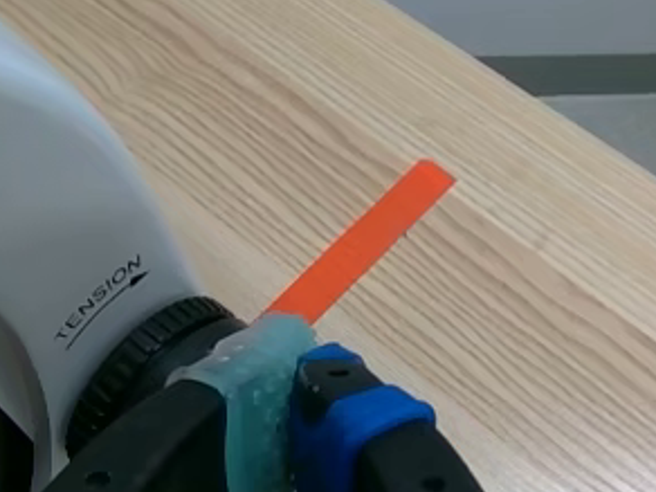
Need the closer of the spot at (x=19, y=241) and the spot at (x=612, y=308) to the camera.
the spot at (x=19, y=241)

I'd like the distance from the camera to the spot at (x=37, y=358). Use centimeters.
18.7 cm

Estimate the camera's range to the spot at (x=237, y=232). Use centimeters.
40.2 cm

For this photo, is the spot at (x=574, y=174) or the spot at (x=48, y=212) closer to the camera?
the spot at (x=48, y=212)

Report the depth value at the spot at (x=257, y=104). Use centimeters.
43.9 cm

How far does the spot at (x=237, y=232) sit from the spot at (x=257, y=104)? Use centimeters.
7.2 cm

how far apart the spot at (x=574, y=174) and the spot at (x=19, y=241)
Use centimeters.
30.9 cm

Checking: how far is the spot at (x=37, y=358) from the spot at (x=612, y=308)? Use centimeters.
27.0 cm

